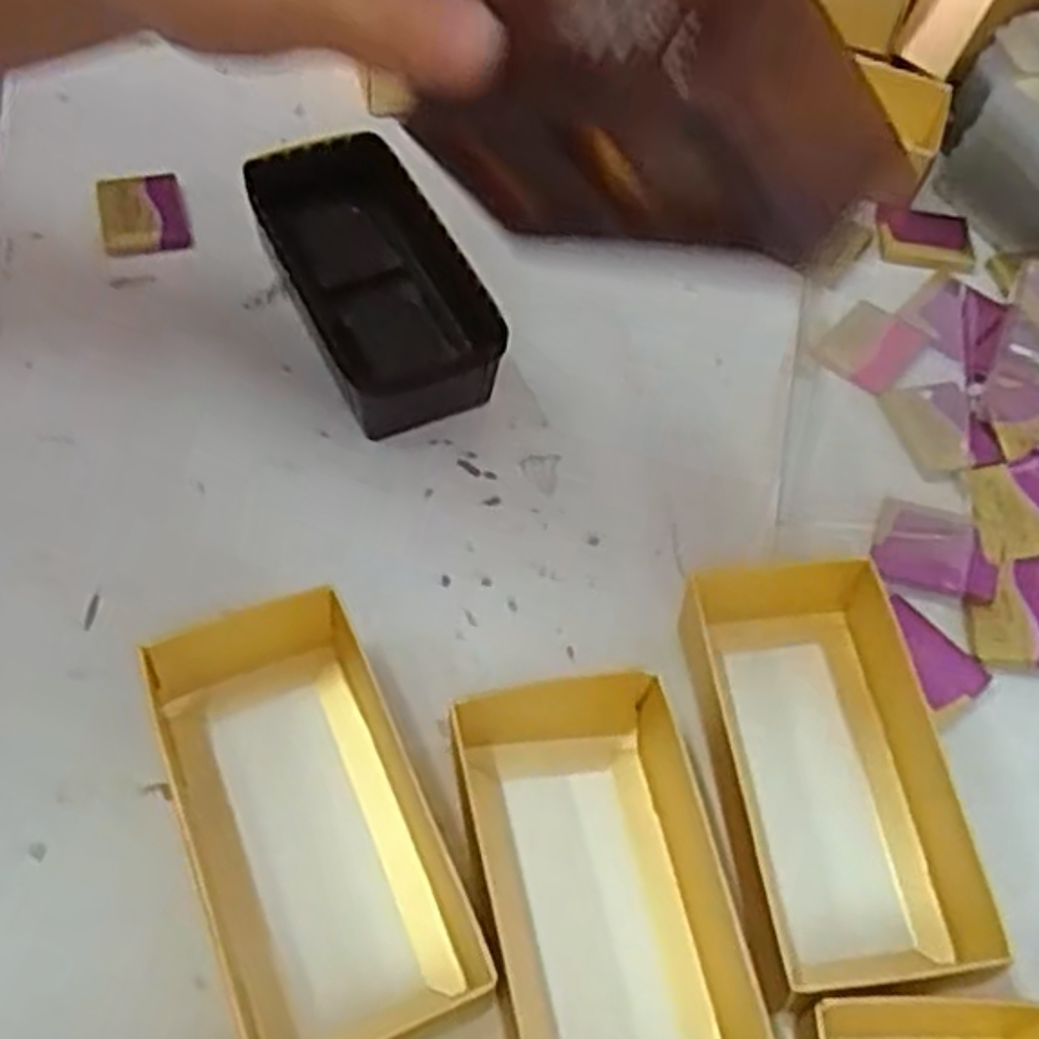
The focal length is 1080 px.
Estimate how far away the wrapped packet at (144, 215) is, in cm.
42.4
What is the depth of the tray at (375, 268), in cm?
39.1
